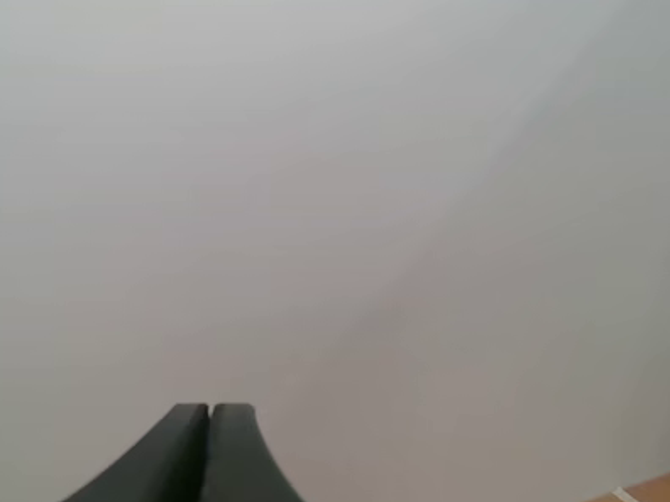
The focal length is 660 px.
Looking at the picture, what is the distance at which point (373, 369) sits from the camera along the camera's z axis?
0.609 metres

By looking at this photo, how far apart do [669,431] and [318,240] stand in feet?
1.467

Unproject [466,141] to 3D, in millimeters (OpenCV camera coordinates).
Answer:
(116, -98, 602)

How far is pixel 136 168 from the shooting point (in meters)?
0.523

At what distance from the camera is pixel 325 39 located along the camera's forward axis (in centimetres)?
55.2

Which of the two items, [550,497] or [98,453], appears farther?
[550,497]

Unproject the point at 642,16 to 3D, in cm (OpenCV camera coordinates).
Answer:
(28.4, -21.9, 63.7)

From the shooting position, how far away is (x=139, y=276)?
1.759 feet

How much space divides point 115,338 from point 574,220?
1.439 feet

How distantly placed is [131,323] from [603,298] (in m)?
0.456

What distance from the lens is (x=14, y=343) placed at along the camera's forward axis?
51.4 centimetres

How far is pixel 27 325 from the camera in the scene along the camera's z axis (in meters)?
0.515

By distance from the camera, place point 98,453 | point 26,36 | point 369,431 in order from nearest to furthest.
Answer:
point 26,36 → point 98,453 → point 369,431

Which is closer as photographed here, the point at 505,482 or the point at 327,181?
the point at 327,181

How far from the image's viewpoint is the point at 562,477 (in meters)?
0.690

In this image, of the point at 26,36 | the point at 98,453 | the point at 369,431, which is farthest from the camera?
the point at 369,431

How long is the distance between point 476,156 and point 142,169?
295 millimetres

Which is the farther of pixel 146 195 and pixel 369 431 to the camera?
pixel 369 431

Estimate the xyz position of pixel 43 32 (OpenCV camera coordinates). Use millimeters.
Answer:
(-223, -167, 488)

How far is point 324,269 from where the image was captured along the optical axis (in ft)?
1.908

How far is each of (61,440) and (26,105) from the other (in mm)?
278

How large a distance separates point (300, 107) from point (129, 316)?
0.745ft

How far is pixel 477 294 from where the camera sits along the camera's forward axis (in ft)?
2.064
